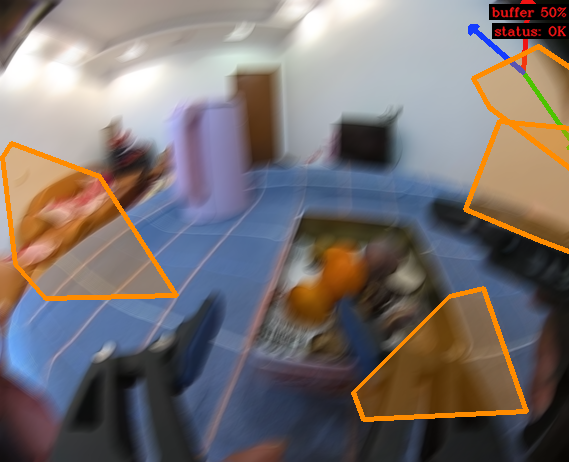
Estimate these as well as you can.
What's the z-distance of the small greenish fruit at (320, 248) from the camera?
24.6 centimeters.
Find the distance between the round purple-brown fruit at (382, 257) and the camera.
Its depth is about 19.8 centimeters.
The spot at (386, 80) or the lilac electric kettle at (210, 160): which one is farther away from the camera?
It would be the spot at (386, 80).
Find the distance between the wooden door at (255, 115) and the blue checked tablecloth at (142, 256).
Approximately 422.5 centimeters.
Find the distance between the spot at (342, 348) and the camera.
13.4 centimeters.
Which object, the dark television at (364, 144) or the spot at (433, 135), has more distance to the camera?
The farther one is the dark television at (364, 144).
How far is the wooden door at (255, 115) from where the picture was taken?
368.3 centimeters from the camera.
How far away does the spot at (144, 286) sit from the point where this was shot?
The camera is 22.0 centimeters from the spot at (144, 286).
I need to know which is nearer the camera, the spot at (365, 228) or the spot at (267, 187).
Going with the spot at (365, 228).
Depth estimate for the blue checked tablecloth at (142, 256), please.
Roughly 27.2 centimeters.
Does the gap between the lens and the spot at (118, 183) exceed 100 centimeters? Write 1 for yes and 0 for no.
1
